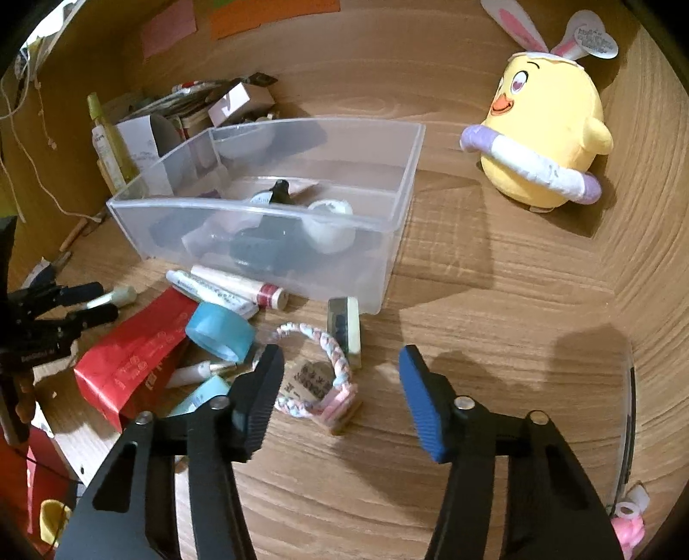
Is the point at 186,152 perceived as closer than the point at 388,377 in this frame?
No

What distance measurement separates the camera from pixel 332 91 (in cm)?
30.2

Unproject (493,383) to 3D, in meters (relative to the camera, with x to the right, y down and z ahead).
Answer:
(0.087, 0.055, 0.125)

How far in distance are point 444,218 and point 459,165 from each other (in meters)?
0.13

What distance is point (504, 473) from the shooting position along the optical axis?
91 mm

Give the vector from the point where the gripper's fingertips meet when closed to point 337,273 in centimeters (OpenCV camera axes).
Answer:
(-0.2, -4.3, 1.6)

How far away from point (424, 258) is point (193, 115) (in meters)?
0.36

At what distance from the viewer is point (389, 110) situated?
0.999 feet

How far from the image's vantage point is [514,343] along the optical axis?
138mm

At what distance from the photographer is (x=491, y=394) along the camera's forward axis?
0.12 m

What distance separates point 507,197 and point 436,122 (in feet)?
0.49

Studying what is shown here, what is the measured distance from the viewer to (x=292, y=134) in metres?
0.24

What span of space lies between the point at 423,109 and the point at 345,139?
15.8 centimetres

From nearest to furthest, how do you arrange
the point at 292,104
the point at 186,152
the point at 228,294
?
the point at 228,294 < the point at 186,152 < the point at 292,104

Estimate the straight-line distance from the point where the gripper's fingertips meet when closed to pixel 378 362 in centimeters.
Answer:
2.5

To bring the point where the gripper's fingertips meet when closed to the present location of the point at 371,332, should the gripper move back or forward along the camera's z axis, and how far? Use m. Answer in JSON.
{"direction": "forward", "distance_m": 0.027}

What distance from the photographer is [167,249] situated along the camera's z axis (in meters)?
0.20

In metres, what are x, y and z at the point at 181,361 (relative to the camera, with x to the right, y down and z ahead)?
(-0.105, 0.050, 0.148)

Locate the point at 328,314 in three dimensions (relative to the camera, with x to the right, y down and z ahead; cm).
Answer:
(-0.6, 1.5, 14.1)

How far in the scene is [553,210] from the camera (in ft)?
0.73

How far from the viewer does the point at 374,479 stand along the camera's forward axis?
10.2cm

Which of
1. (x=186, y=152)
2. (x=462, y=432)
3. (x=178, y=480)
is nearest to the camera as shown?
(x=462, y=432)

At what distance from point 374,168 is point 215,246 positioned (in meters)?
0.17

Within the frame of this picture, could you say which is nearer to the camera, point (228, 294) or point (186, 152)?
point (228, 294)

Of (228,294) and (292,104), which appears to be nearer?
(228,294)

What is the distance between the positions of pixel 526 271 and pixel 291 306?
183mm

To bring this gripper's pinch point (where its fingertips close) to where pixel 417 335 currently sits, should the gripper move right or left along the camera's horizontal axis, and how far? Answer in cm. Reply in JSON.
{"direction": "right", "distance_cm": 4.5}
